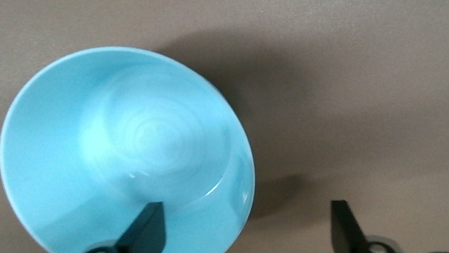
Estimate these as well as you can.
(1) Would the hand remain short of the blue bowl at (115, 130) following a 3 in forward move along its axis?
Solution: no
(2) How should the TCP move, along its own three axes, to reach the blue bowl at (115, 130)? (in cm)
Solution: The gripper should go 8.3 cm left, 3.5 cm up and 3.7 cm forward.
